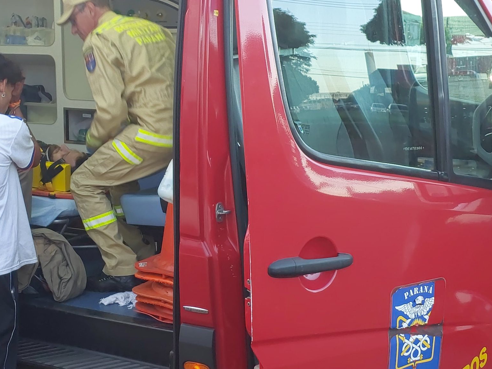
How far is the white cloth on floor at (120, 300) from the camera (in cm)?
306.8
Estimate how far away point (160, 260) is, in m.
2.828
